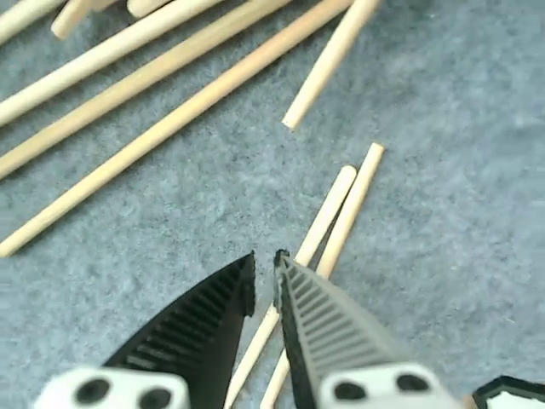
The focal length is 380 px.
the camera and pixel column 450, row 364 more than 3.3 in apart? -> yes
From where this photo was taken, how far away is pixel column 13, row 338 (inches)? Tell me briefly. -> The depth of pixel column 13, row 338 is 7.1 in.
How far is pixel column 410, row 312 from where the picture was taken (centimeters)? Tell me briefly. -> Pixel column 410, row 312 appears at a camera distance of 16.3 cm.
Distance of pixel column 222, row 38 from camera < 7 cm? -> no
